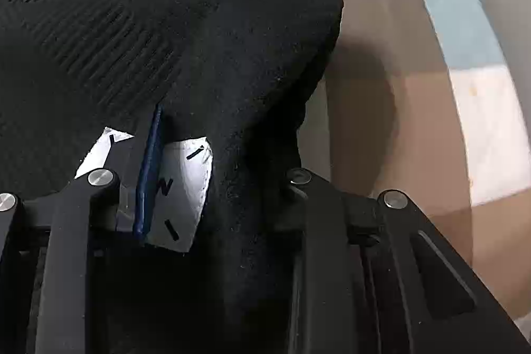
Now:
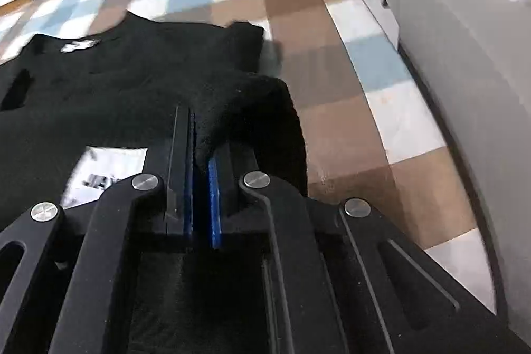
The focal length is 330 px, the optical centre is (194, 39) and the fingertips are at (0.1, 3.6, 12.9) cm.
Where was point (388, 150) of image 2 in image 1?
[473, 181]
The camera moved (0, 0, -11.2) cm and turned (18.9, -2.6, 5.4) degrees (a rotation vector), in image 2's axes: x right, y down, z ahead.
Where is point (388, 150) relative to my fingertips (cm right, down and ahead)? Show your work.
In image 1: (473, 181)
Lens distortion: too large to triangulate
Depth ~ 17.3 cm
Right of the camera ~ 12.3 cm
Down from the camera ~ 7.0 cm
From the fingertips = (right, down, depth) - fingertips = (12.3, 7.0, 17.3) - (0.1, 3.6, 12.9) = (12.2, 3.4, 4.4) cm
Is that point where the fingertips would close? no
